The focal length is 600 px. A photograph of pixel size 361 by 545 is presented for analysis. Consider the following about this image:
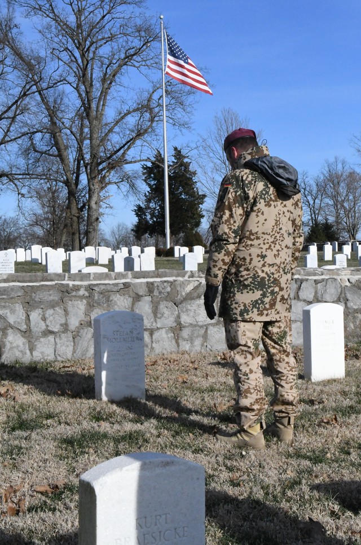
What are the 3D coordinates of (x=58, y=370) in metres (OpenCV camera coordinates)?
(-1.34, 1.08, 6.55)

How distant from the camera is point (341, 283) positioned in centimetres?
839

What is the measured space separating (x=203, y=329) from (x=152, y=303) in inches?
30.7

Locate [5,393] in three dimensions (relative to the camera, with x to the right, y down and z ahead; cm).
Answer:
(-158, 110, 540)

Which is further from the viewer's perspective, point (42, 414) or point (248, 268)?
point (42, 414)

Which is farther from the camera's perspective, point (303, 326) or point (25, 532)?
point (303, 326)

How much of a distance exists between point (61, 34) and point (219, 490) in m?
29.6

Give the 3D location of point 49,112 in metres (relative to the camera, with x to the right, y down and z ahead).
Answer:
(-6.54, -7.98, 29.70)

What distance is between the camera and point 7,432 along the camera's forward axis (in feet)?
14.0

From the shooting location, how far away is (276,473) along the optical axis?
342cm

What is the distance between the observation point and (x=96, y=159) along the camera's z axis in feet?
99.8

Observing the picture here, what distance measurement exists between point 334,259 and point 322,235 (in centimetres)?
2585

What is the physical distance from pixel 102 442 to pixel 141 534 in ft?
7.13

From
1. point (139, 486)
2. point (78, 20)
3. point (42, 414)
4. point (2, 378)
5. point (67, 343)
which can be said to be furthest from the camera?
point (78, 20)

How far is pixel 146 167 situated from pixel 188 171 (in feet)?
17.1

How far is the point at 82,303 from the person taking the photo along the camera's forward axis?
288 inches

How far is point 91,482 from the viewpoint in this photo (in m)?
1.80

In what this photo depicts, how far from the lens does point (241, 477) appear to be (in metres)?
3.38

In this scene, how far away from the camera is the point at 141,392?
5.31 metres

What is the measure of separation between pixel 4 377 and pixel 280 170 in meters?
3.88

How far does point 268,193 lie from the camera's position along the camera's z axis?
12.1 ft

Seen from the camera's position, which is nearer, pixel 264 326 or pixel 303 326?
pixel 264 326

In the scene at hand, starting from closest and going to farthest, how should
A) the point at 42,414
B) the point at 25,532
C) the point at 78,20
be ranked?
1. the point at 25,532
2. the point at 42,414
3. the point at 78,20
